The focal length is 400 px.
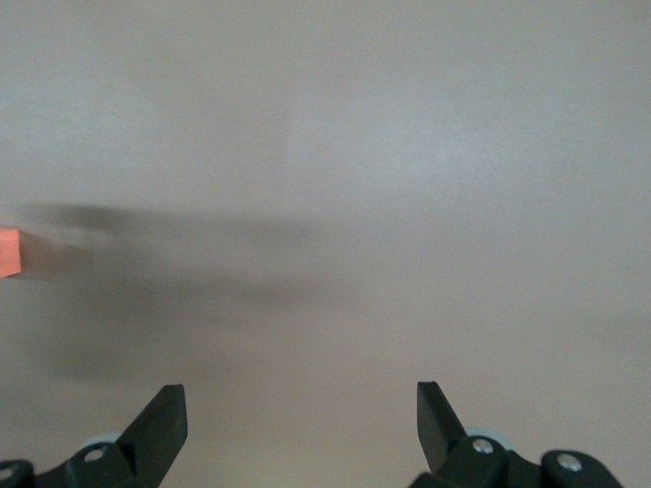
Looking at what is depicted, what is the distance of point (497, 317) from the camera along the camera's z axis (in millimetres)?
529

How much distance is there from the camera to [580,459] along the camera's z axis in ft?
0.31

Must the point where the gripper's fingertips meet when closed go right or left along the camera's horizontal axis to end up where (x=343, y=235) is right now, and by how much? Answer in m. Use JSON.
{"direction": "right", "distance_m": 0.031}

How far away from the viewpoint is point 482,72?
48.1 centimetres

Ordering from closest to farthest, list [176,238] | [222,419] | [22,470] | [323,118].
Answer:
1. [22,470]
2. [323,118]
3. [176,238]
4. [222,419]

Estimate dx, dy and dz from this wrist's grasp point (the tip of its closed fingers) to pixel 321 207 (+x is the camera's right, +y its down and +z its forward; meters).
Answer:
(0.003, -0.109, 0.355)

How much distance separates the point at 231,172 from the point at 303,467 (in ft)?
1.44

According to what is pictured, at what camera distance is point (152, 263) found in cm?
54.5

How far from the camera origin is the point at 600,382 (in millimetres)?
536

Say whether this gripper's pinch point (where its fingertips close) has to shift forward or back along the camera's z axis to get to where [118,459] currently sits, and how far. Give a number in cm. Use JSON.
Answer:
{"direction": "back", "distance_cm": 6.1}

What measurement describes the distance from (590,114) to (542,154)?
7.2 cm

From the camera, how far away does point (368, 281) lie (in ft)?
1.74

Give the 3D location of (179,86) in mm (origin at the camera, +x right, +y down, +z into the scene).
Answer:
(-192, -205, 505)

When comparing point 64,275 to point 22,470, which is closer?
point 22,470

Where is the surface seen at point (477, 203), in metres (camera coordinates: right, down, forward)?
(0.193, -0.054, 0.507)

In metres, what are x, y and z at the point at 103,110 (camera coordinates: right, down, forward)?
(-0.297, -0.179, 0.515)

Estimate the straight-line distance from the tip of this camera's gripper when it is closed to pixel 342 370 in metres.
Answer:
0.41

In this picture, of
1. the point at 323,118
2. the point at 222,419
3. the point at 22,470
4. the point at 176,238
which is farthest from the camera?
the point at 222,419

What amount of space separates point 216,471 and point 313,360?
0.24 metres

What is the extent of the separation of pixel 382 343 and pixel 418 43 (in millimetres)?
390

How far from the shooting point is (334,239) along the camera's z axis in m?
0.53

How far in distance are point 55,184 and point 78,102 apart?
116mm

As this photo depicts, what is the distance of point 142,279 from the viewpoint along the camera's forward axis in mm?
549

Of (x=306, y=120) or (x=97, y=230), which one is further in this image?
(x=97, y=230)

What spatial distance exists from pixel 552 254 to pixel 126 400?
63.5 centimetres

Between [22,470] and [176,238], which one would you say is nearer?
[22,470]

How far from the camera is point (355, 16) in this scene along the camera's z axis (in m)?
0.48
